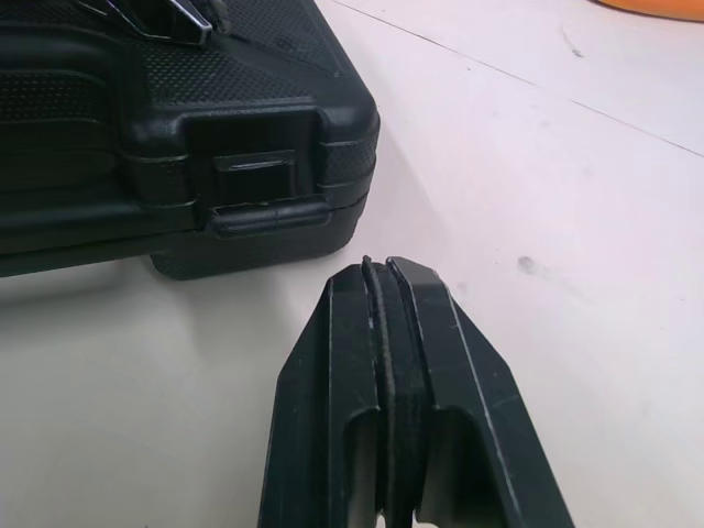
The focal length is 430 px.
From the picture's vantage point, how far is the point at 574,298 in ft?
0.520

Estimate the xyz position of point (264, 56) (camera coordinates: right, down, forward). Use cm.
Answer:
(-2.3, -5.6, 11.6)

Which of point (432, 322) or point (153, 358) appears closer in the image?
point (432, 322)

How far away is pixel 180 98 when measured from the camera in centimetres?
9.8

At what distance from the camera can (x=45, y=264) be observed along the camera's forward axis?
0.104 meters

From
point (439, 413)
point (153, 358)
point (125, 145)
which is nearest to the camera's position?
point (439, 413)

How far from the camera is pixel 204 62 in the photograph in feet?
0.353

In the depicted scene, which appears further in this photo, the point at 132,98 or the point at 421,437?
the point at 132,98

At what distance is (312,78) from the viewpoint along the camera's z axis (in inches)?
4.48

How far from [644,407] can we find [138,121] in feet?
0.535

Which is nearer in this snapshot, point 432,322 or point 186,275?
point 432,322

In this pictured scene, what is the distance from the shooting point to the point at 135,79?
0.099m

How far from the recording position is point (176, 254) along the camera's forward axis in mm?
121

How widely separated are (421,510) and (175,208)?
85 mm

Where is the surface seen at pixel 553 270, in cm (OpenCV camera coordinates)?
(7.8, 0.2, 16.6)

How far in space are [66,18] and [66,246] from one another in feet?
0.181

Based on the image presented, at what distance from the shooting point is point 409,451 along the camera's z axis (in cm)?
5.9

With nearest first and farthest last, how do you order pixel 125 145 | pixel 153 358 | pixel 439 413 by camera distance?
pixel 439 413 → pixel 125 145 → pixel 153 358

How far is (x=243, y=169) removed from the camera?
108mm

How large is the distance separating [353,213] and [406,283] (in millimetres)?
64

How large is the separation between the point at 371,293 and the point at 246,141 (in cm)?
5.4

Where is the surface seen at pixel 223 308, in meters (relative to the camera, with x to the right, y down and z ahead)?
(-0.041, 0.014, 0.138)

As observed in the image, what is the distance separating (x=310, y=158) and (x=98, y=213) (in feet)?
0.174
